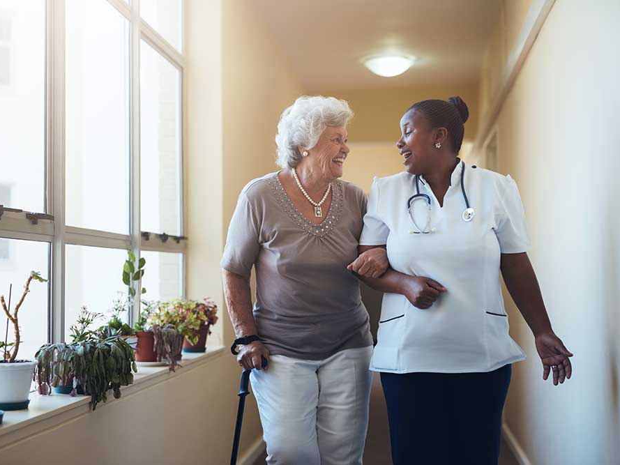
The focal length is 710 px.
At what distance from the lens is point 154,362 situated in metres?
2.87

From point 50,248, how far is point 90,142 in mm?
507

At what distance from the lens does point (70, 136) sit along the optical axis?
2.52 m

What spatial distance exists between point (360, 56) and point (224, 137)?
2.77 meters

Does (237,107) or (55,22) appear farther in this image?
(237,107)

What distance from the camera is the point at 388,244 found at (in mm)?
1930

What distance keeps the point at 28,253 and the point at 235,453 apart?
904 millimetres

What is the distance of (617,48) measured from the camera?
191 cm

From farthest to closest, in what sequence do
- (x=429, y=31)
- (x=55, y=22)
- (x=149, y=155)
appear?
(x=429, y=31) → (x=149, y=155) → (x=55, y=22)

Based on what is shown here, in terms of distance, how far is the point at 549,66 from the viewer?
299cm

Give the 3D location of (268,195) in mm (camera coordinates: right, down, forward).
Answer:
(-132, -117, 2229)

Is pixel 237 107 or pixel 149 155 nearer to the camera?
pixel 149 155

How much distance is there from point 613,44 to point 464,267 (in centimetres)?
76

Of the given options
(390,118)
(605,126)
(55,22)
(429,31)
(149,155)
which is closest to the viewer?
(605,126)

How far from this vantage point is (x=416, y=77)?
7.18 m

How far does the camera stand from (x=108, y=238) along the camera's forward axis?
2812mm

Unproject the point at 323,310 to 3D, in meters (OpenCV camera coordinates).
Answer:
(0.04, 0.24, 2.16)

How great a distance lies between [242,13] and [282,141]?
7.38 feet

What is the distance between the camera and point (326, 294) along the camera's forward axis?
2.16 metres

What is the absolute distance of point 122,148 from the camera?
3.04 metres

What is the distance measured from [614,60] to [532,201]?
162 cm

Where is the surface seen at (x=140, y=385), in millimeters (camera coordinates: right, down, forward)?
(-618, 557, 2562)

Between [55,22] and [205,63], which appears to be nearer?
[55,22]
